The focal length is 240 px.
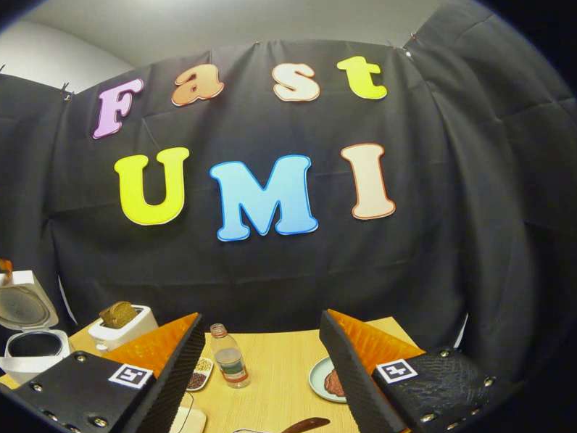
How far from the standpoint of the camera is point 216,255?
78.9 cm

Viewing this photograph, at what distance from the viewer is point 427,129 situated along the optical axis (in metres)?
0.790

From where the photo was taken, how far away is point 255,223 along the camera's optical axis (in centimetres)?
79.3

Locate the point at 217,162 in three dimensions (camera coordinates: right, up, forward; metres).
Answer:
(-0.254, 0.222, 0.798)

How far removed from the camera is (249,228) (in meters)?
0.796

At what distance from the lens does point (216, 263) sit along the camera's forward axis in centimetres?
78.8

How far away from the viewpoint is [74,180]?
68.1 centimetres

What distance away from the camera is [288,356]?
521 mm

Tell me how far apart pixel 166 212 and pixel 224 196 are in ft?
0.755

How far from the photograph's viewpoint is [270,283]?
2.590 ft

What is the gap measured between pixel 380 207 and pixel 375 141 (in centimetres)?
28.7

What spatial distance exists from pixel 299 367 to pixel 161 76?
4.430ft

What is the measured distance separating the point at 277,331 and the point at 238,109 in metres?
0.973

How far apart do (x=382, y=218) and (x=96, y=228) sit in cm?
112.6

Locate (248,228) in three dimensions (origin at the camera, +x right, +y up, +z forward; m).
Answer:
(-0.137, -0.048, 0.792)

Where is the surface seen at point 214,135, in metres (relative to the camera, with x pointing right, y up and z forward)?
(-0.269, 0.346, 0.801)

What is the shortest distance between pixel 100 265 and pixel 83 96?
954mm

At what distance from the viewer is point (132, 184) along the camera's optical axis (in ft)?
2.466
